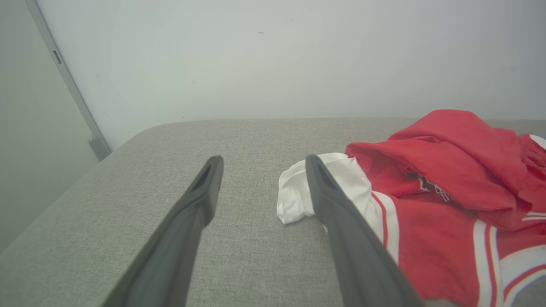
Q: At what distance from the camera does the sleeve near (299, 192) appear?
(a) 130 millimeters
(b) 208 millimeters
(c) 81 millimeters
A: b
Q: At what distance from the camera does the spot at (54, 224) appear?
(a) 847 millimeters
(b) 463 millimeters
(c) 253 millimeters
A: c
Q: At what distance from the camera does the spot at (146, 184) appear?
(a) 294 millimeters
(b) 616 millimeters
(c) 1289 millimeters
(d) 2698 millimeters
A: a
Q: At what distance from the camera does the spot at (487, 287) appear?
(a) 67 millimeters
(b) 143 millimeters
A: b
